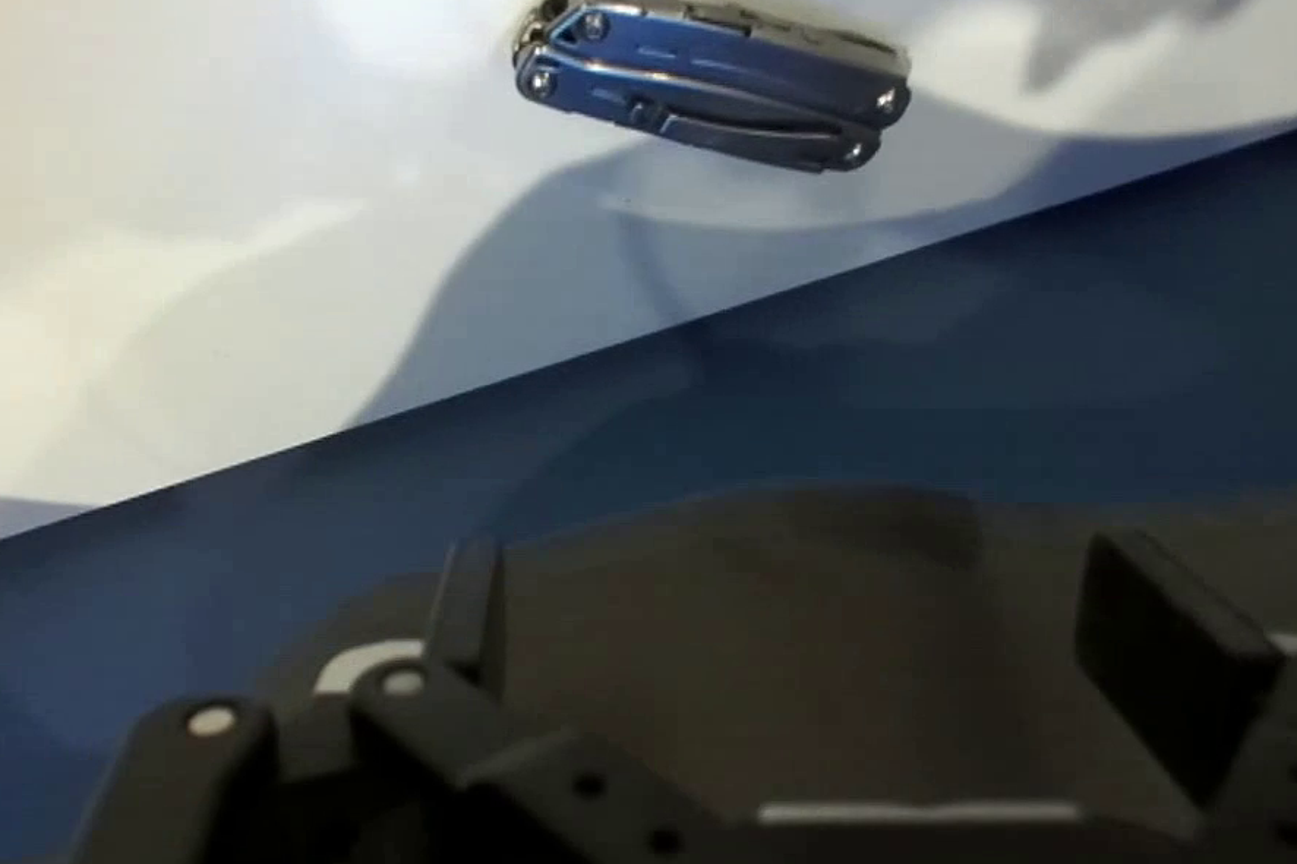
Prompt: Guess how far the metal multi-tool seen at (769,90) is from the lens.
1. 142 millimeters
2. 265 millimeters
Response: 2. 265 millimeters

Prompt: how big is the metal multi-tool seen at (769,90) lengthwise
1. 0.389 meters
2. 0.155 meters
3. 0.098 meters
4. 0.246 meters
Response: 3. 0.098 meters

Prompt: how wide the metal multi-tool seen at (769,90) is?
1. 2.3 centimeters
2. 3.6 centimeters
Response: 2. 3.6 centimeters

